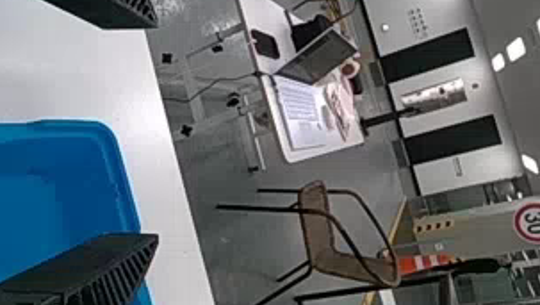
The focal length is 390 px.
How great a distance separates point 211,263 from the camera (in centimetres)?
184.9

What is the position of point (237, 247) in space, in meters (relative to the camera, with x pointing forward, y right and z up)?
(2.083, -0.164, -0.493)

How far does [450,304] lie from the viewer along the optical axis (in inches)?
69.93

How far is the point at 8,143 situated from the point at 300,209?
1.517m

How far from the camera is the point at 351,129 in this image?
6.417 feet

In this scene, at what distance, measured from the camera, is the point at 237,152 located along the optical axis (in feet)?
7.658

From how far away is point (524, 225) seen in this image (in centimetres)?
411.9

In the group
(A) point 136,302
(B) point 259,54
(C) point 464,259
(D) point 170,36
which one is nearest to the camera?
(A) point 136,302

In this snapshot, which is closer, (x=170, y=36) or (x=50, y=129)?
(x=50, y=129)

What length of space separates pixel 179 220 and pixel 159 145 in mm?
111

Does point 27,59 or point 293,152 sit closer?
point 27,59

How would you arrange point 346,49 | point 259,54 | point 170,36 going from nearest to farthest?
point 259,54 < point 346,49 < point 170,36

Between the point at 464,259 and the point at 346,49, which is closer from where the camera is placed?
the point at 346,49

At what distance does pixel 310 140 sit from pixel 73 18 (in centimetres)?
95.0

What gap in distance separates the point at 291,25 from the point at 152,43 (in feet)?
2.488

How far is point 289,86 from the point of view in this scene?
127.9cm

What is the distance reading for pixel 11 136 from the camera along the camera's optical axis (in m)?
0.318

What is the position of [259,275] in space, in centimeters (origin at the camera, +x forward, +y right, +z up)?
(218.6, -5.4, -67.5)

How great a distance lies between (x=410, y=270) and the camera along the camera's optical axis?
14.396 ft

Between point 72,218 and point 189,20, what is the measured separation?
2.057m

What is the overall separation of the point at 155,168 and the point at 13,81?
0.204m

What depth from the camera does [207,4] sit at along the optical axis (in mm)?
2499

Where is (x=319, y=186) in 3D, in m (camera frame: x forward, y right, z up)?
(2.087, 0.272, -0.180)
